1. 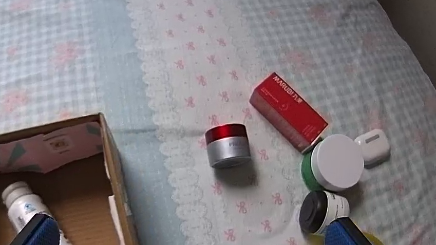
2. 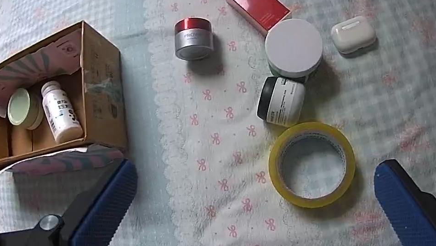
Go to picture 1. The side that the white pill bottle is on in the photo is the left.
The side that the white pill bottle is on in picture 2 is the left.
